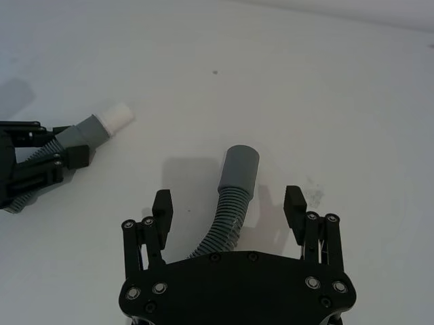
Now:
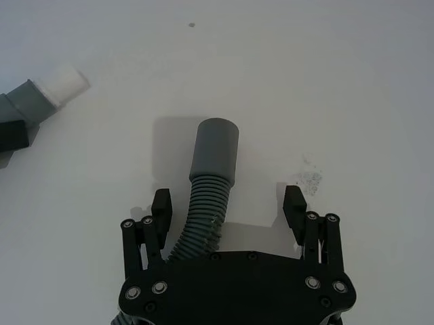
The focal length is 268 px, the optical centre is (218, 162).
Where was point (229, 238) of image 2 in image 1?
[249, 241]
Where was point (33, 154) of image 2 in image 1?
[92, 172]
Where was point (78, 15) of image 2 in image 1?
[127, 66]
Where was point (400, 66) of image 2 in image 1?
[386, 105]
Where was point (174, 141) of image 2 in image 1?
[203, 163]
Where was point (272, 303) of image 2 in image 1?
on the gripper
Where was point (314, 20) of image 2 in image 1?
[315, 70]
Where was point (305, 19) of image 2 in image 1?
[307, 69]
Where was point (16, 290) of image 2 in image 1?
[79, 278]
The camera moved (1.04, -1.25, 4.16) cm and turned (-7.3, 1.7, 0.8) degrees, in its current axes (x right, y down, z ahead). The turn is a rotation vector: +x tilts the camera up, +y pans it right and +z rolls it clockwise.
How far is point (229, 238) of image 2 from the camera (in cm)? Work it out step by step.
In image 1: (249, 241)
Lens distortion: small
Without the rotation = (249, 241) rotated by (7.3, -1.7, -0.8) degrees = (241, 204)
Disparity in y = 204 - 238 = -34 px
Pixels from centre = 204 - 162 = 42 px
Depth = (focal length * move down - pixels from centre * move ahead) / disparity = (268 * (-1.25) - 42 * 4.16) / (-34) = (-335 - 174.72) / (-34) = -509.72 / (-34) = 15.0 cm
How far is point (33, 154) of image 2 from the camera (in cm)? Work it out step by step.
In image 1: (92, 172)
Lens distortion: small
Without the rotation = (92, 172) rotated by (7.3, -1.7, -0.8) degrees = (82, 140)
Disparity in x = 82 - 33 = 49 px
Pixels from centre = 82 - 218 = -136 px
Depth = (focal length * move right - pixels from centre * move ahead) / disparity = (268 * 1.04 - (-136) * 4.16) / 49 = (278.72 - (-565.76)) / 49 = 844.48 / 49 = 17.2 cm
